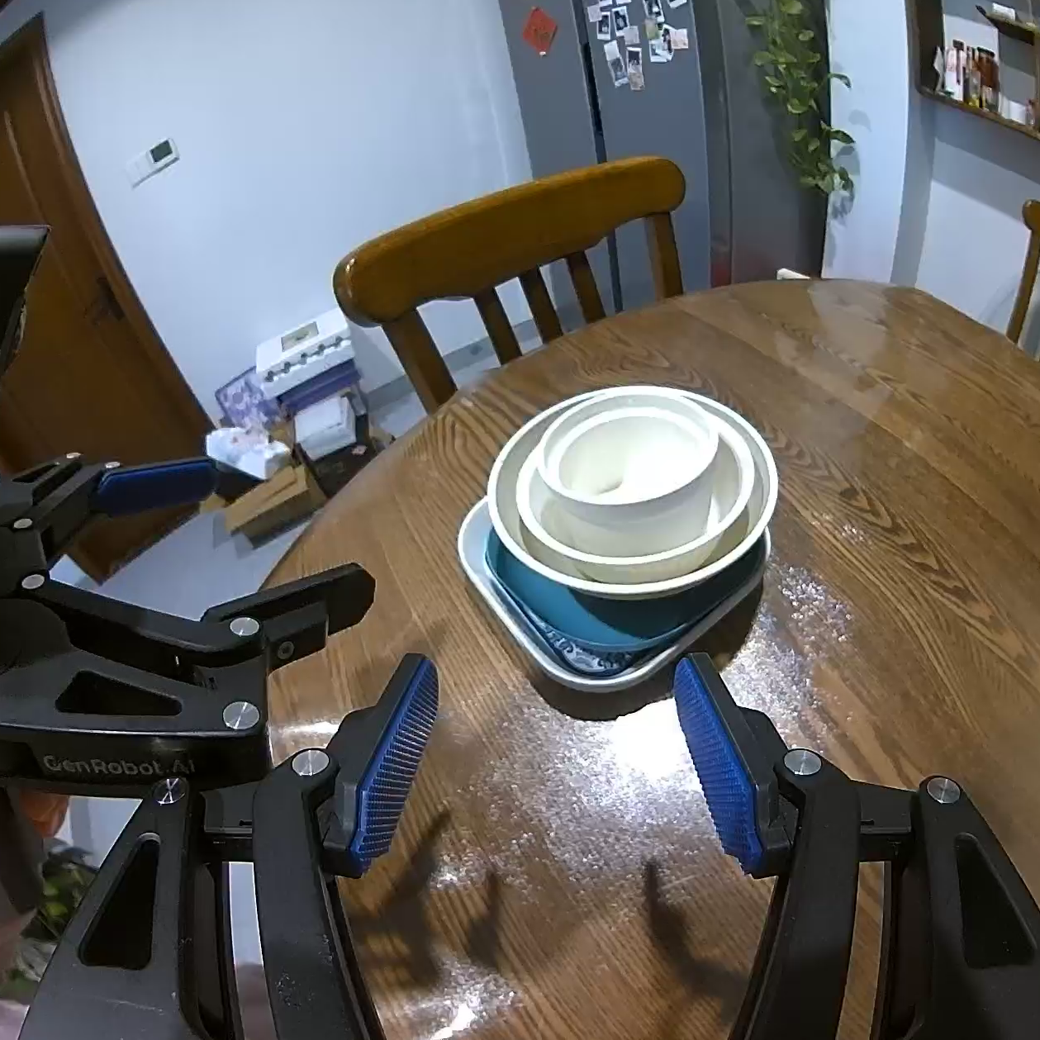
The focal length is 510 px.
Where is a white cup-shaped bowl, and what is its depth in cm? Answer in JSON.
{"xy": [624, 463], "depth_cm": 26.2}
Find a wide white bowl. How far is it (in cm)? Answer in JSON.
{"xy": [638, 591], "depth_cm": 20.0}
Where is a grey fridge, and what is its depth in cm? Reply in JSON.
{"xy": [748, 221], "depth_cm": 104.6}
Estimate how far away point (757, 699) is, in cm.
23.2
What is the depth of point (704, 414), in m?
0.234
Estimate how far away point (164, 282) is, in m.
1.114
